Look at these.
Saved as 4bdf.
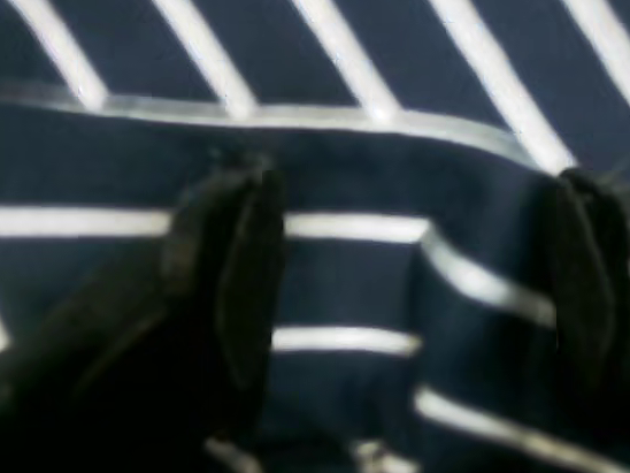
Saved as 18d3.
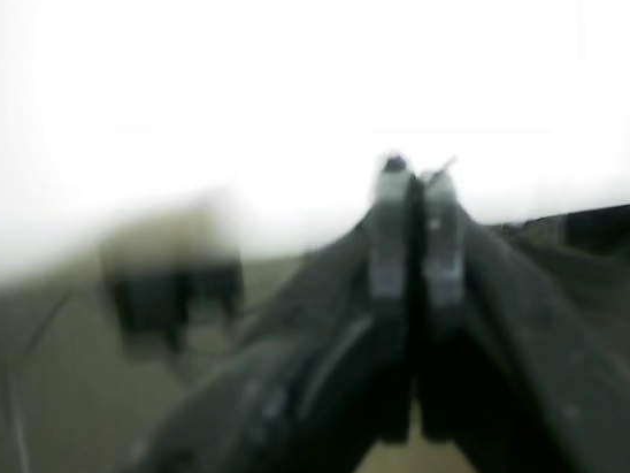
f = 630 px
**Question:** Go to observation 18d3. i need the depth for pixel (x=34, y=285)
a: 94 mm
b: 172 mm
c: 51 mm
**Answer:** b: 172 mm

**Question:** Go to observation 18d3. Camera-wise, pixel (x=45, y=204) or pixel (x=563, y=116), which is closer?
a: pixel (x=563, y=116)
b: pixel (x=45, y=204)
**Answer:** b: pixel (x=45, y=204)

